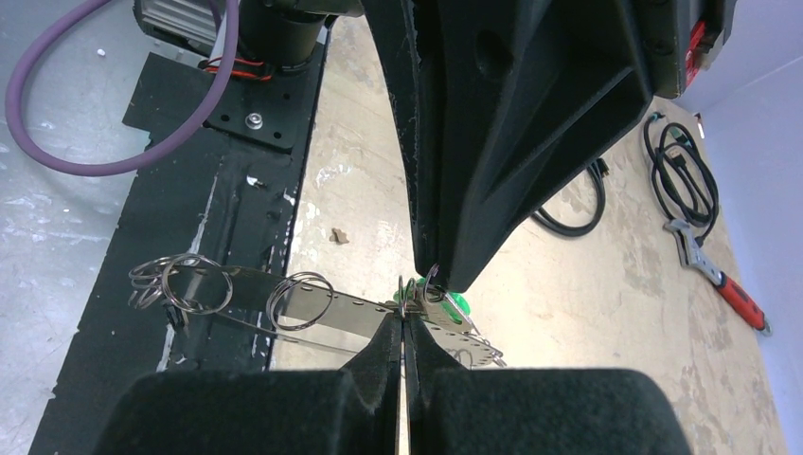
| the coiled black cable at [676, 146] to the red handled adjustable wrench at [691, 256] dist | 22.0 cm |
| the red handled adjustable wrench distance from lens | 57.5 cm |
